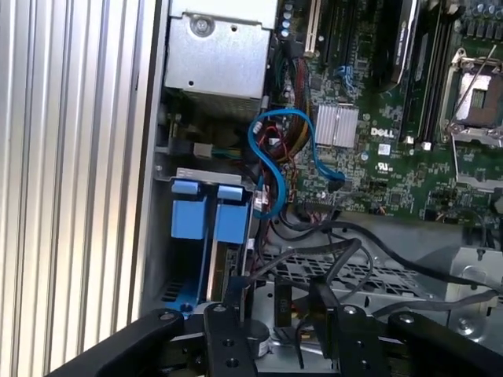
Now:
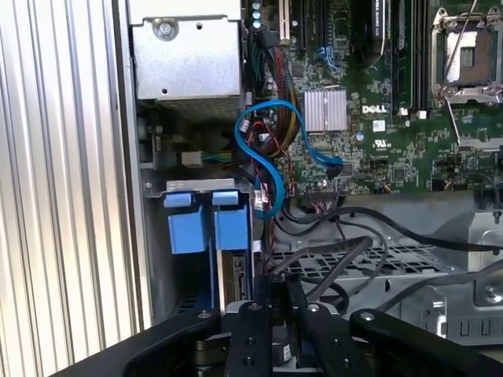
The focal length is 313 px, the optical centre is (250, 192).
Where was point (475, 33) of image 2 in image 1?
[489, 77]
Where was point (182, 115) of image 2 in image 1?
[201, 107]
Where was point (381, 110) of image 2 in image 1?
[389, 135]
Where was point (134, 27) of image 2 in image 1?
[172, 18]
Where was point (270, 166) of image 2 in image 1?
[276, 170]
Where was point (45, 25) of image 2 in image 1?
out of view
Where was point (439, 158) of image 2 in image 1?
[436, 190]
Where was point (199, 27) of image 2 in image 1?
[234, 29]
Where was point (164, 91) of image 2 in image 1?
[191, 83]
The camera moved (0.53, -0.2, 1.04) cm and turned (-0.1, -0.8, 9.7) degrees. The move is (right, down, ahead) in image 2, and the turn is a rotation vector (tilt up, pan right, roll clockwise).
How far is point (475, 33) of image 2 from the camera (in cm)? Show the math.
Same point in image 1: (489, 77)
Lens distortion: small
Corrected for the turn = (489, 77) rotated by (0.1, 0.8, -9.7) degrees = (473, 36)
Parallax in y = 36 - 33 = 3 px, too small to triangulate
Depth by eye ≈ 32.4 cm
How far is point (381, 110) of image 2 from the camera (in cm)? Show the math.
Same point in image 1: (389, 135)
Lens distortion: small
Corrected for the turn = (389, 135) rotated by (0.1, 0.8, -9.7) degrees = (383, 111)
Parallax in x = 383 - 381 = 2 px, too small to triangulate
Depth by eye ≈ 33.2 cm
